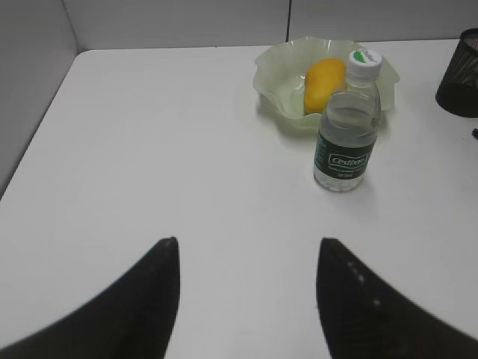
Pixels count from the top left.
**Which side of the frame should the arm head for if it wants to avoid the mango: left or right?**
left

**Dragging both straight at the camera, does the bottle cap at (364, 63) reach it after the mango?**
no

**In a depth map where nearer surfaces are rendered brighter, which of the mango or the bottle cap at (364, 63) would appear darker?**
the mango

